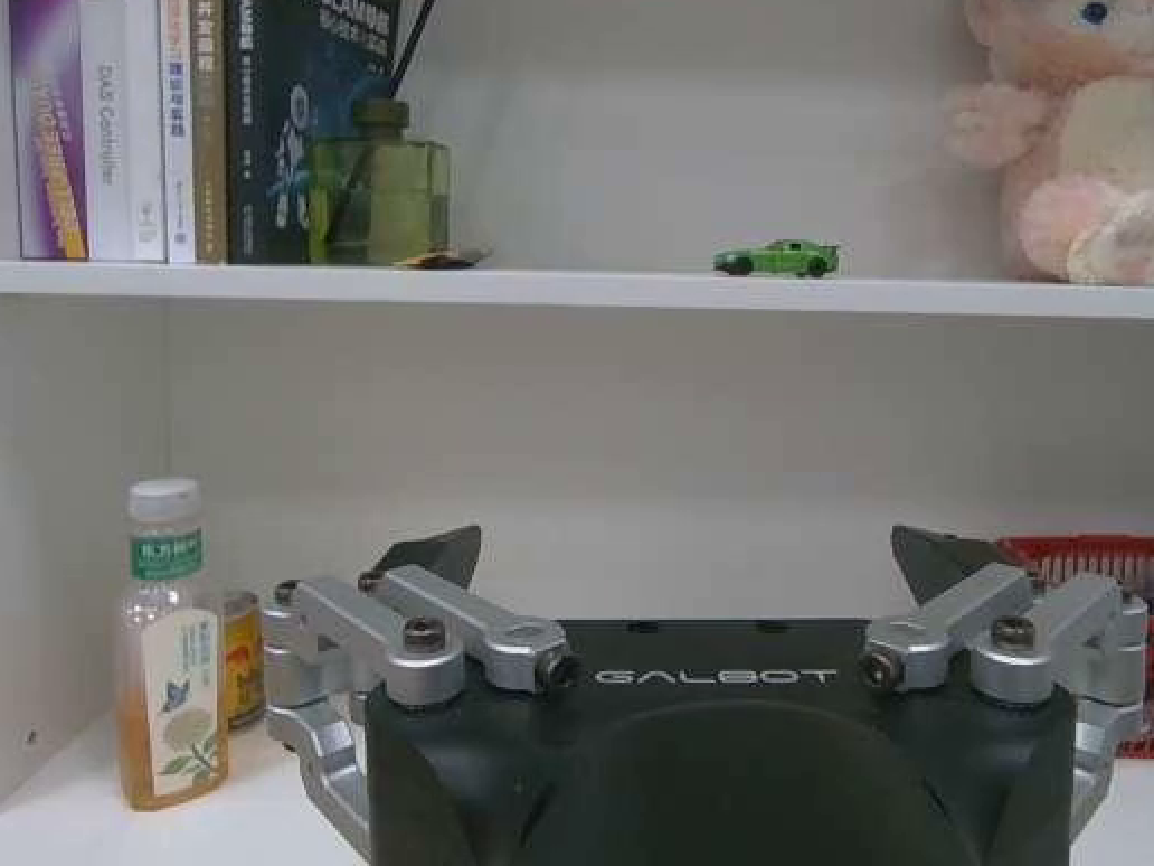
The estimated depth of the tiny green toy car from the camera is 57.4 cm.
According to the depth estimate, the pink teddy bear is 63.6 cm from the camera.
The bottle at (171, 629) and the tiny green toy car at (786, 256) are 45.4 cm apart.
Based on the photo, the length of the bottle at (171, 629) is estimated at 20.6 cm.
